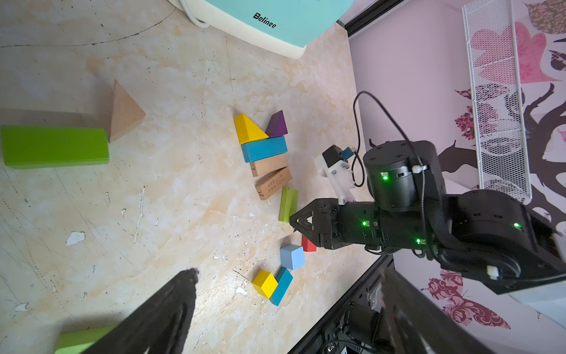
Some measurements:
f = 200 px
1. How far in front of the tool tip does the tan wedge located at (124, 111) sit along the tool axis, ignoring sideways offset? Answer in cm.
roughly 14.3 centimeters
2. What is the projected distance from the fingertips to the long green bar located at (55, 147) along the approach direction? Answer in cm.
roughly 9.4 centimeters
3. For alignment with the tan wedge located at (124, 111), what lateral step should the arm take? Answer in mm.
164 millimeters left
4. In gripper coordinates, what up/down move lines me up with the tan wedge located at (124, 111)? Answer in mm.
47 millimeters up
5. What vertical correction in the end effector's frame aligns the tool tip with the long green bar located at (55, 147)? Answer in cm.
2.9 centimeters up
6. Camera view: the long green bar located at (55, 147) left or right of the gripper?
left
